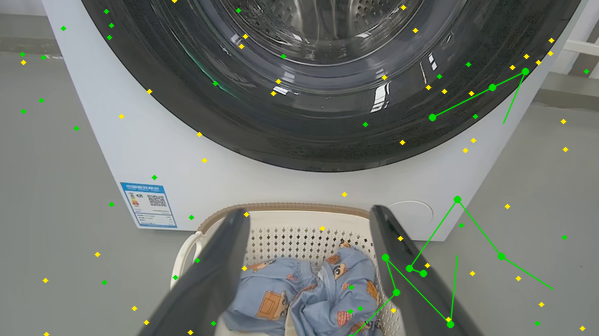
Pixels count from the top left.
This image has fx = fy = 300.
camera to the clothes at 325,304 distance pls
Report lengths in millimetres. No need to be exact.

Close to 387 millimetres.

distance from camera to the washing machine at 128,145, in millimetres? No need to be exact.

Close to 424 millimetres.

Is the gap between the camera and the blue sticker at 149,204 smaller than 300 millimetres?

No

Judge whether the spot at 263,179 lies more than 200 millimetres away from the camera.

Yes

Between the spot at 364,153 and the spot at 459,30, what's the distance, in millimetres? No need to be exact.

About 168 millimetres, straight-line.

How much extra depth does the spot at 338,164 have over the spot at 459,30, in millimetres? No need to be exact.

It's 95 millimetres deeper.

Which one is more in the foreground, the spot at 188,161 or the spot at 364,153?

That's the spot at 364,153.

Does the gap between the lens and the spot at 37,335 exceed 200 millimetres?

Yes

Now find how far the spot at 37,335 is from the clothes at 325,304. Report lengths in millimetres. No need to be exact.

Best guess: 400 millimetres.

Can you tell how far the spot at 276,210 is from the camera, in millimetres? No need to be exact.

It's 462 millimetres away.

